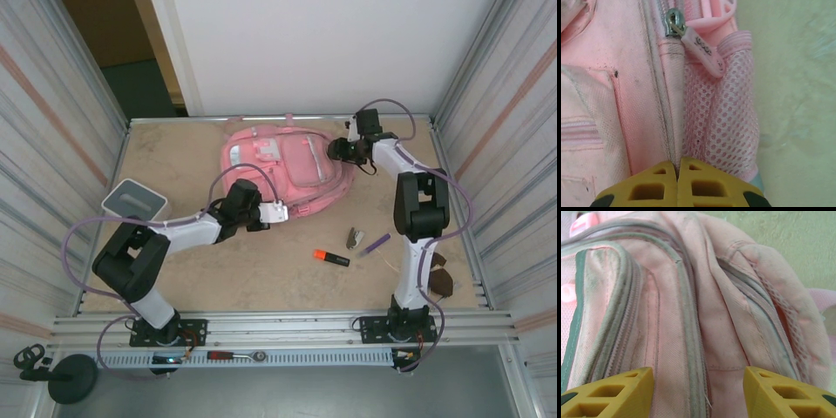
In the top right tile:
- Measure longest side of the metal zip slider located at 676,20.
- about 0.5 inches
- Where along the depth axis is the metal zip slider located at 676,20, counting from the camera?
- about 3.4 inches
